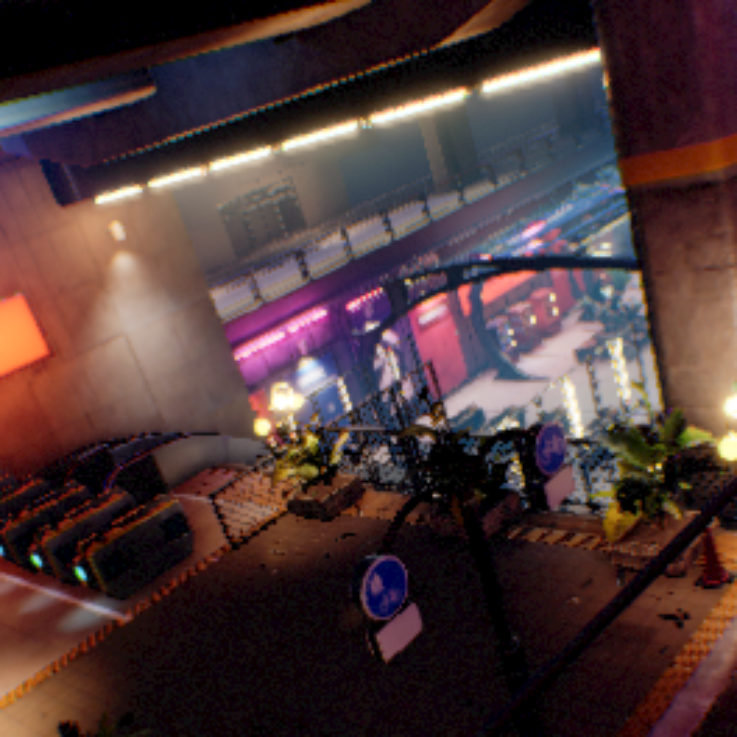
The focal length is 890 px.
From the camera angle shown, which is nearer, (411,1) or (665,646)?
(665,646)

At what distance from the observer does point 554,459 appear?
29.7 feet

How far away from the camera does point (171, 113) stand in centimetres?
1671

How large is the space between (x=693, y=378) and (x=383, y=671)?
586 centimetres

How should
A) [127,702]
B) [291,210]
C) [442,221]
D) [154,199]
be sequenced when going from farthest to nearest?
[291,210] → [442,221] → [154,199] → [127,702]

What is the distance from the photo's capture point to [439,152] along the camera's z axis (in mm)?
54808

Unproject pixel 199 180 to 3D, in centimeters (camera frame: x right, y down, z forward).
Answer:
(-997, -1063, 5625)

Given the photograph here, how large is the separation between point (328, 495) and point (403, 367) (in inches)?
869

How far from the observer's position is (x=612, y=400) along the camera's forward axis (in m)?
34.1

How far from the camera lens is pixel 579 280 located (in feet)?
155

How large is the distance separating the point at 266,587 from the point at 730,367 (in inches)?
309

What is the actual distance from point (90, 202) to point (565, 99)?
46.6 m

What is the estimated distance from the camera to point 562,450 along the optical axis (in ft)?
30.0

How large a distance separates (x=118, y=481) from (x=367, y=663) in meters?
9.68

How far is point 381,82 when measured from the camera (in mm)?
15213

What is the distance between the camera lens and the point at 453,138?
180 ft

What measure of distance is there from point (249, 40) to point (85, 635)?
9.59 m

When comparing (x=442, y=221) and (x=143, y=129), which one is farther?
(x=442, y=221)

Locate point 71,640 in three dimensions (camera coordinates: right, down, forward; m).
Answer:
(-5.03, 4.65, 14.69)

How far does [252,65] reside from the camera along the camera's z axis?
1490 cm

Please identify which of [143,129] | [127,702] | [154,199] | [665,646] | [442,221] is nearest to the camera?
[665,646]

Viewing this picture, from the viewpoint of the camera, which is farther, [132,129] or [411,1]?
[132,129]

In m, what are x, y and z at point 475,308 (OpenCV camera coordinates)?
(4.68, -2.29, 39.49)
